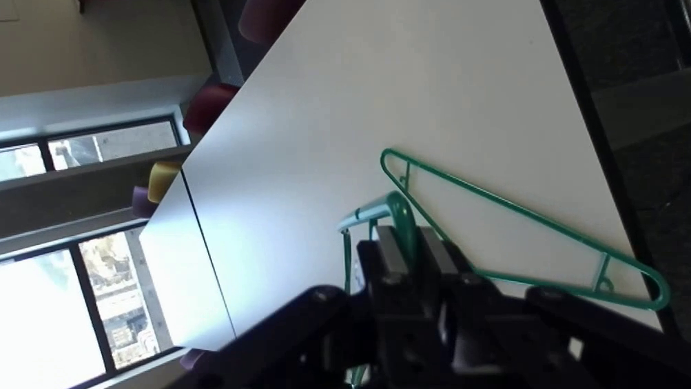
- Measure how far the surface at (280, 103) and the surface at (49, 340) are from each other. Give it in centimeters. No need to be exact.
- I'd say 304 centimeters.
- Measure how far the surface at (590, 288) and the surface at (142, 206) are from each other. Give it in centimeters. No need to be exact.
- I'd say 251 centimeters.
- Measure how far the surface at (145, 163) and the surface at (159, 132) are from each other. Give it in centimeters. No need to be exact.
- I'd say 57 centimeters.
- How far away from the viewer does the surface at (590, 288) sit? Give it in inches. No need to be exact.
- The depth is 21 inches.
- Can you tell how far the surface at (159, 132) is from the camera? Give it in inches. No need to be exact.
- Somewhere near 148 inches.
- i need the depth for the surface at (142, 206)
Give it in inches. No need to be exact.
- The depth is 102 inches.
